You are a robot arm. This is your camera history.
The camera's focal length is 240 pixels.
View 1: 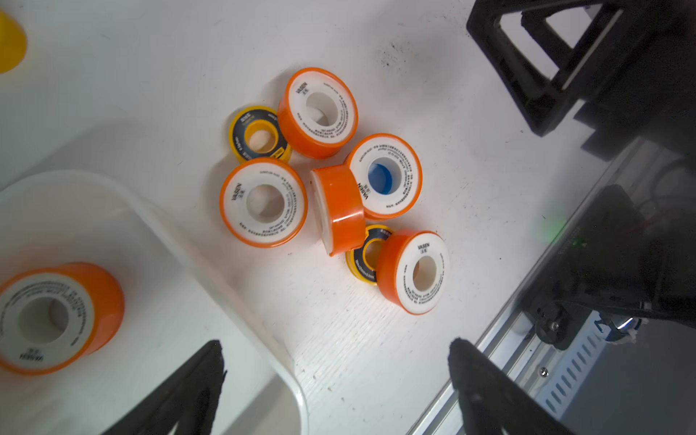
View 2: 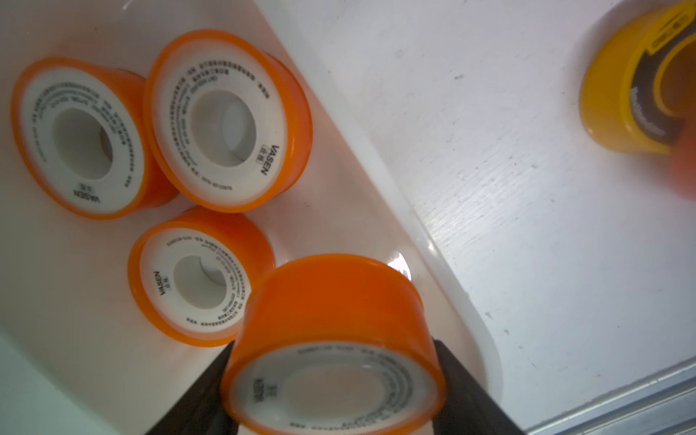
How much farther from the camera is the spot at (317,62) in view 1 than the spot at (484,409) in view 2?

192 millimeters.

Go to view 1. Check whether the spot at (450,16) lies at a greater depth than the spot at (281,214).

Yes.

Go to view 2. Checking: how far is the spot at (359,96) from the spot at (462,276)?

109 millimeters.

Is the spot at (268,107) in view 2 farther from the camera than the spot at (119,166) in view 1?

No.

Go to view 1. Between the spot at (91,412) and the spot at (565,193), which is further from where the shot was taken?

The spot at (565,193).

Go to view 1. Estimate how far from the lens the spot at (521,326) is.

278 millimeters.

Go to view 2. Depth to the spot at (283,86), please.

96 millimeters.

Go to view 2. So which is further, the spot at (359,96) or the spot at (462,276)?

The spot at (462,276).

